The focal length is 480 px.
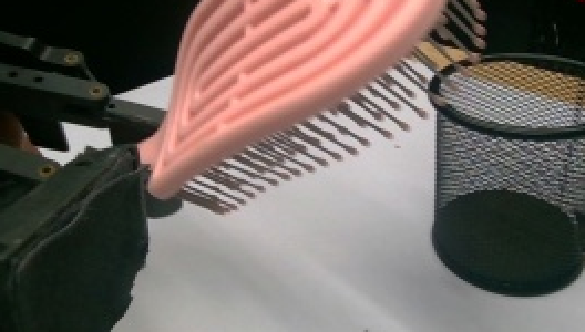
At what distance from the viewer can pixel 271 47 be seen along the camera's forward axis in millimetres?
126

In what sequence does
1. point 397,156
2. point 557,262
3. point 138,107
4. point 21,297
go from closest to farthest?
point 21,297 < point 138,107 < point 557,262 < point 397,156

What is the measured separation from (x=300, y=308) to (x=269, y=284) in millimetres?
25

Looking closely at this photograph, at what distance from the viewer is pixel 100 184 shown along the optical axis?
0.077m

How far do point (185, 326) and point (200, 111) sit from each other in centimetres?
15.0

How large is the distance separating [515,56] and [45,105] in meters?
0.232

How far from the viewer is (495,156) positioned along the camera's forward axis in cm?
20.6

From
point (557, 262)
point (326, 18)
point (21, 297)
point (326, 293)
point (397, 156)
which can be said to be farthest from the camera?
point (397, 156)

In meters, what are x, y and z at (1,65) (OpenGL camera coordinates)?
(-0.121, 0.042, -0.204)

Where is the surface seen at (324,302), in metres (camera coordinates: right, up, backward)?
(0.017, -0.071, -0.256)

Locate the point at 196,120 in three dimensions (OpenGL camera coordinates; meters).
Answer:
(-0.028, 0.014, -0.143)

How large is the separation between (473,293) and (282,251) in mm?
109

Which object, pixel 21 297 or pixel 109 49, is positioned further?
pixel 109 49

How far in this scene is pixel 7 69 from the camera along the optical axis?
20.3cm

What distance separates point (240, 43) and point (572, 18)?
198.5 centimetres

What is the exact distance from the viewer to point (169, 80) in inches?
21.21

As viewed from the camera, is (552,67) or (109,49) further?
(109,49)

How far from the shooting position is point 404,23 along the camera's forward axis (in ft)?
0.328

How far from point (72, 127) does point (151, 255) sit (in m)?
0.209

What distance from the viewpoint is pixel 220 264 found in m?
0.289

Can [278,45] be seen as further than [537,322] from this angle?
No

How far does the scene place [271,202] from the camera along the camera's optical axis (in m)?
0.333

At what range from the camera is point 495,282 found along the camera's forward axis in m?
0.244
